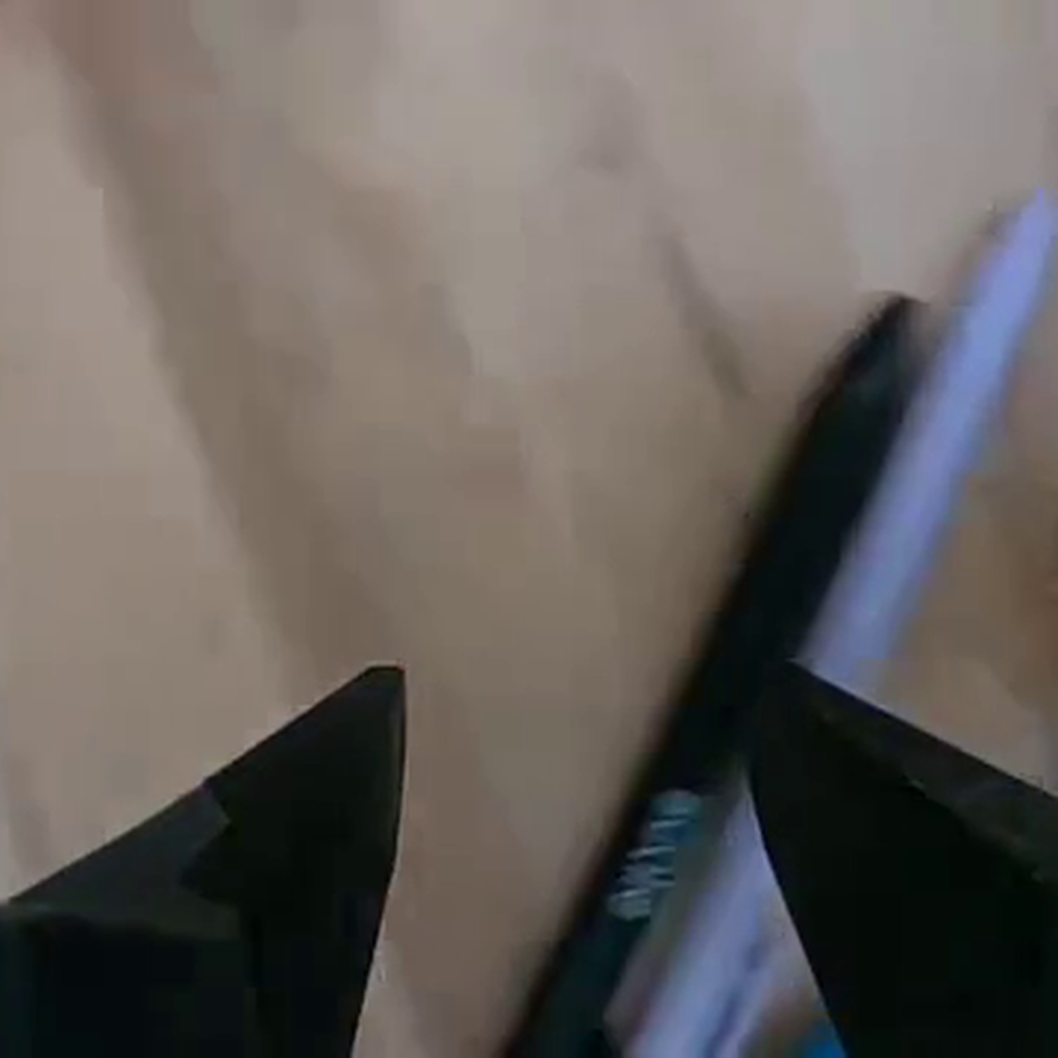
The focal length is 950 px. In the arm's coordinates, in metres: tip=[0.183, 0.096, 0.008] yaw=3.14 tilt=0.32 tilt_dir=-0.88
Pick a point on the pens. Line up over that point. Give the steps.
Pens: at (774, 636)
Going straight down, the gripper lands at: (592, 658)
Error right in the image ≈ 0.023 m
Error up in the image ≈ 0.004 m
Image right, in the arm's axes = (cos(yaw), sin(yaw)) = (cos(3.14), sin(3.14)) = (-1.000, 0.002)
Image up, in the arm's axes = (-sin(yaw), cos(yaw)) = (-0.002, -1.000)
Move = error right × image right + error up × image up = 0.023 × (-1.000, 0.002) + 0.004 × (-0.002, -1.000) = (-0.023, -0.004) m
Goal = tip + move = (0.183, 0.096) + (-0.023, -0.004) = (0.160, 0.092) m
Length of the move = √((-0.023)² + (-0.004)²) = 0.023 m
Lined up before the move (within 0.02 m)? 0.023 ≥ 0.02, so no
